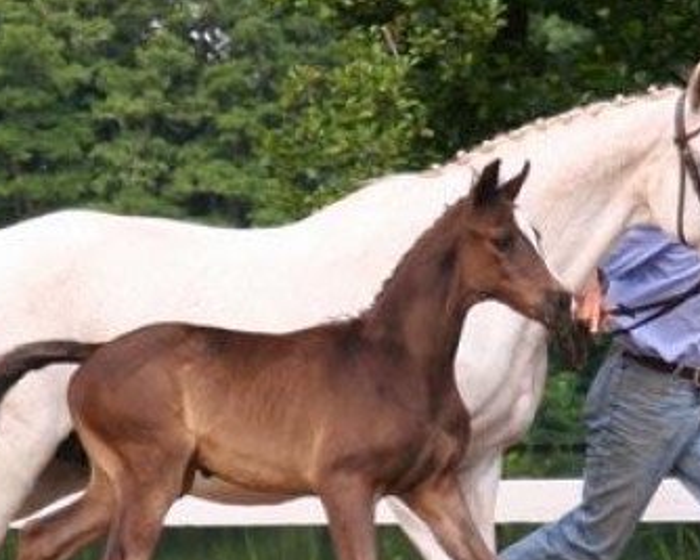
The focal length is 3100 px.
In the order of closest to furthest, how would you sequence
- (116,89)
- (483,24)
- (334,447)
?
1. (334,447)
2. (483,24)
3. (116,89)

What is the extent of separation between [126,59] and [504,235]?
58460mm

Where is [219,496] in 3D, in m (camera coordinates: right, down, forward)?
(-0.42, 0.68, 9.80)

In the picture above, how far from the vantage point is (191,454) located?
30.3 feet

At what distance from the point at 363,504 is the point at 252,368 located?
561 millimetres

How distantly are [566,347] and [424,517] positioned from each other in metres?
0.66

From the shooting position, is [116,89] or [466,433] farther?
[116,89]

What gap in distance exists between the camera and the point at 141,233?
1004cm

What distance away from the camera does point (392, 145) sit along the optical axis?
11.5 meters

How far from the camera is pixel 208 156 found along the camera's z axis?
61266mm

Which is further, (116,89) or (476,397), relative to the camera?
(116,89)

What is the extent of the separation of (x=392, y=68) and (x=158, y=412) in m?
2.70

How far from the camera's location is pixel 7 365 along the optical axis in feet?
31.2

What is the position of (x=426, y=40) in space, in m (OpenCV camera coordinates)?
(0.29, -0.90, 11.70)

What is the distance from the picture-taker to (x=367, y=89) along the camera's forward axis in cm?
1152

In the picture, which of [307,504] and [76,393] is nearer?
[76,393]

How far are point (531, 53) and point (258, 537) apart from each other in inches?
346

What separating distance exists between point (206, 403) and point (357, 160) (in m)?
2.70

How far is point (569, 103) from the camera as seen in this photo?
41.8 ft

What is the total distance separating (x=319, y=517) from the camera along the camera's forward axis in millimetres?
11908

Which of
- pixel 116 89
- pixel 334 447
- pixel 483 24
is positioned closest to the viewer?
pixel 334 447

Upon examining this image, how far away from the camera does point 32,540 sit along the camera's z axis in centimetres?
957

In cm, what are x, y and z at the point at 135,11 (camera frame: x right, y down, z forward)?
(-452, -565, 6541)
